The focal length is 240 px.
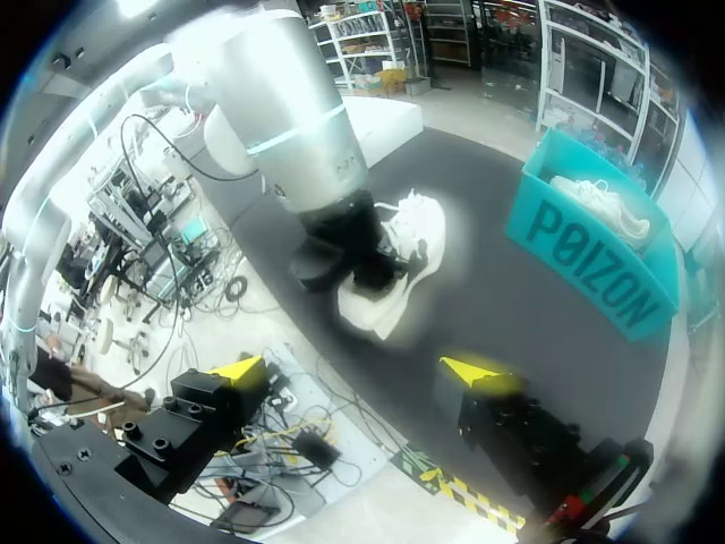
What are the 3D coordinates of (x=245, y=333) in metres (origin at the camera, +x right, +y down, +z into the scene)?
(-0.672, 0.361, 1.332)

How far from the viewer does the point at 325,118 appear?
0.16 metres

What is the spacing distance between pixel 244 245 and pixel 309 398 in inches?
28.76

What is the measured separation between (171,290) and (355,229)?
81.47 inches

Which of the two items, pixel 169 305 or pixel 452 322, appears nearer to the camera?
pixel 452 322

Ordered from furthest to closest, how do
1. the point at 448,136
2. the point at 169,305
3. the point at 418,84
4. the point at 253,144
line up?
the point at 418,84 > the point at 169,305 > the point at 448,136 > the point at 253,144

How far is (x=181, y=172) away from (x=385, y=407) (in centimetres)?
460.0

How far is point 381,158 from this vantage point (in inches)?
24.21

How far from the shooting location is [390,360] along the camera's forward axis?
1.158ft

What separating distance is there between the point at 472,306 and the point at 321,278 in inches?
10.36

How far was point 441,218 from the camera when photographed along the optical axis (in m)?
0.41

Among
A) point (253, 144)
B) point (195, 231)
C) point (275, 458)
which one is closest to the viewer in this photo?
point (253, 144)

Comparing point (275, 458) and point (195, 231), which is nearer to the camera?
point (275, 458)

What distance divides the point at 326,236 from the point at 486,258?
12.21 inches

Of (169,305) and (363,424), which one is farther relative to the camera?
(169,305)

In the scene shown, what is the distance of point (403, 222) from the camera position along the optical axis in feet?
1.20

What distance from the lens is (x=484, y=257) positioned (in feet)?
1.30

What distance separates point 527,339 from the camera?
30.6 centimetres

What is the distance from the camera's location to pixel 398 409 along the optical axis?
312mm

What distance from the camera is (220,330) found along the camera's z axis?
4.572ft

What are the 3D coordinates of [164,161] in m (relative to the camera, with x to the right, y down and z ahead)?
(-3.232, -1.930, 2.761)

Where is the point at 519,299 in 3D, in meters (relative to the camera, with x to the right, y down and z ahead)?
(0.285, 0.043, 0.342)

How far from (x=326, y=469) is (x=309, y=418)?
25.1 cm
